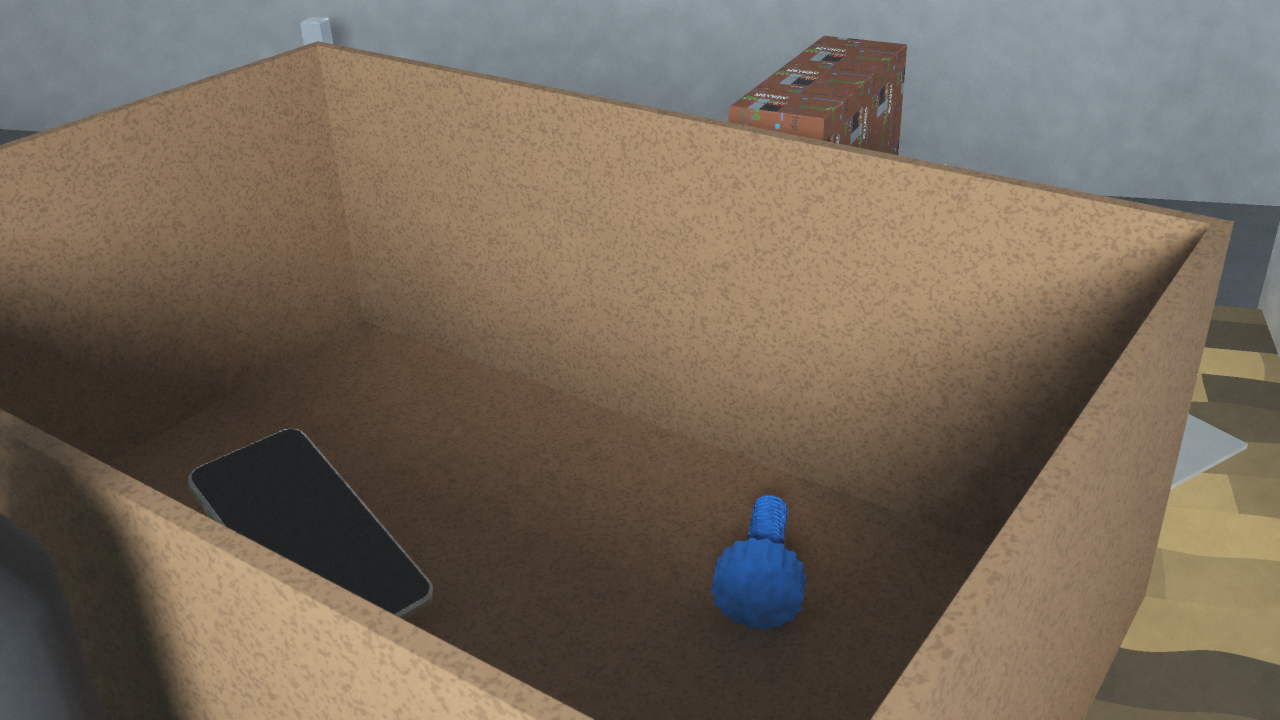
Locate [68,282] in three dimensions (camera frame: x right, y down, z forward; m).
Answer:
(-0.345, -0.047, 0.730)

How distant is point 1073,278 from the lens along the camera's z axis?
589 millimetres

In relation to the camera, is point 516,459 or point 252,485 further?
point 516,459

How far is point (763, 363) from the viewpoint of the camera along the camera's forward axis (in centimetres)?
72.8

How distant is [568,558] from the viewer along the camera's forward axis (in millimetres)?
691

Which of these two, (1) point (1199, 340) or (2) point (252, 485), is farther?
(2) point (252, 485)

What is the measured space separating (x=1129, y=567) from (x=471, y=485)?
1.260ft

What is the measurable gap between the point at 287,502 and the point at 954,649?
43.7cm

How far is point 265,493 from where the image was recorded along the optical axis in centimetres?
66.0

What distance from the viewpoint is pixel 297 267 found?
0.876 m

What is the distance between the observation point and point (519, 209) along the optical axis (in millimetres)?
791

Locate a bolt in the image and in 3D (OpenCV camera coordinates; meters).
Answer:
(760, 572), at (0.061, 0.108, 0.616)

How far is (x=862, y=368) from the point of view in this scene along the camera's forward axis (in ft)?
2.253

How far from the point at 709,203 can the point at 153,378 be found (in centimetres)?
38.9

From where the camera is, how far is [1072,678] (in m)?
0.511

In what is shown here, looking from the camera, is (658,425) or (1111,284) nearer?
(1111,284)

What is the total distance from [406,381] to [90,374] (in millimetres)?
207

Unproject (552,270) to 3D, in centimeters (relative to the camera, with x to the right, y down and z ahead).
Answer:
(-5.8, -5.9, 79.8)
